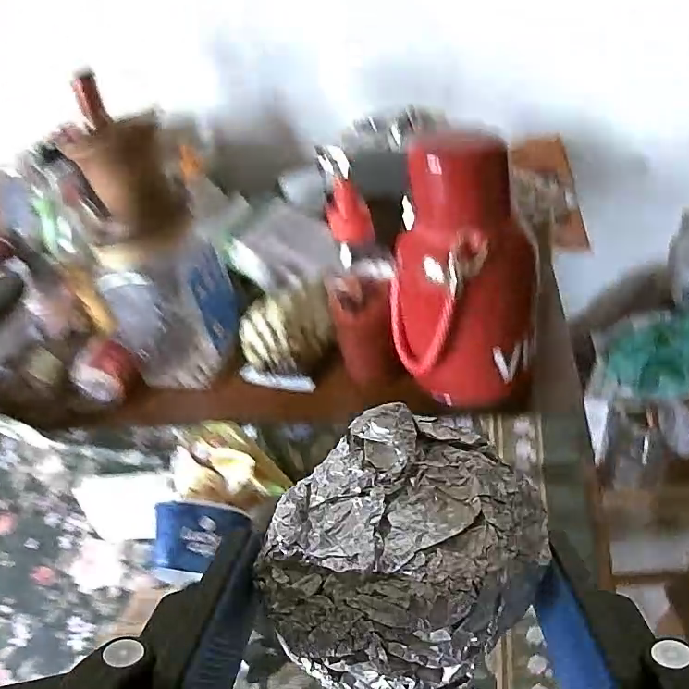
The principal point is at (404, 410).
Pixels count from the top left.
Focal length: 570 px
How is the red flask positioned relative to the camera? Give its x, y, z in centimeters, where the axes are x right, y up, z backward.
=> (4.6, 7.0, -33.6)
